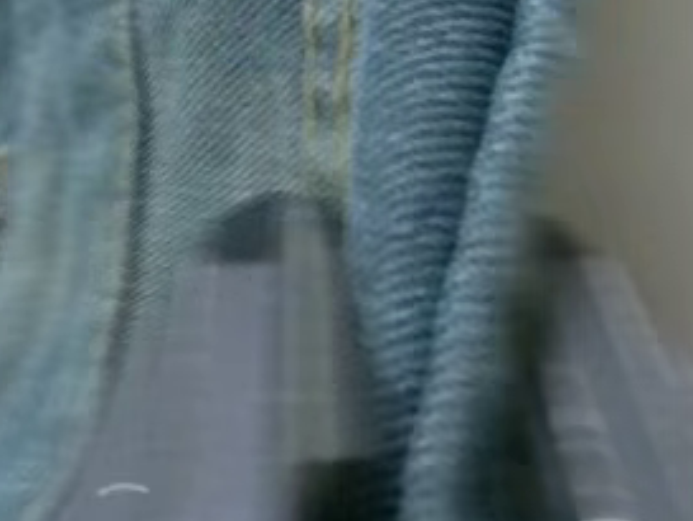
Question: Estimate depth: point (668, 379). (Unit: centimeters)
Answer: 6.4 cm

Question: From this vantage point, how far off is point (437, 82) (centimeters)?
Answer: 7.2 cm

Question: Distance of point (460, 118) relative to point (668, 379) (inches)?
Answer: 0.9 in

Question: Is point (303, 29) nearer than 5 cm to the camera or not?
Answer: No

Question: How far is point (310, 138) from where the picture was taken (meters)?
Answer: 0.101 m

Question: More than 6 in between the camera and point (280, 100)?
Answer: No

